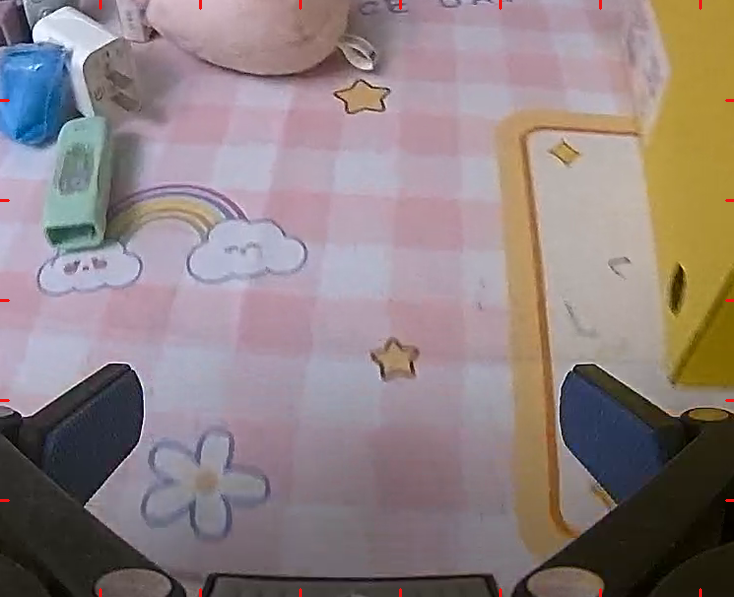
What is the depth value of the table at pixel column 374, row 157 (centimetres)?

Around 31.6 centimeters

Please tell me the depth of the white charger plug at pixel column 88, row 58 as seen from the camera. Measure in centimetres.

Around 29.3 centimeters

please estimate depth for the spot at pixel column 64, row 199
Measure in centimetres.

Around 27.4 centimeters

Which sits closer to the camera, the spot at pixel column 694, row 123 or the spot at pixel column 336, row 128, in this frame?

The spot at pixel column 694, row 123

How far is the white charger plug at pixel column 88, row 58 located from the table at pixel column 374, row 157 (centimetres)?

Around 13.4 centimeters

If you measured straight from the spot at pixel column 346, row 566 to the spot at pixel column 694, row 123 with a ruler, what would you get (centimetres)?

Around 19.3 centimeters

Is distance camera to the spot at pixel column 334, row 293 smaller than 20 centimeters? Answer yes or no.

No

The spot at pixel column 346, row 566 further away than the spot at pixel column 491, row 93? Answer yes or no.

No

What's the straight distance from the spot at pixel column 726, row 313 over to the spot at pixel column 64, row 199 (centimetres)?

Around 24.4 centimeters

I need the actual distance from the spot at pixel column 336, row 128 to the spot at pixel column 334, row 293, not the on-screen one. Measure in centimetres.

Around 9.2 centimeters

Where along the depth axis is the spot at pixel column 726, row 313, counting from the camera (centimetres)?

Around 21.1 centimeters

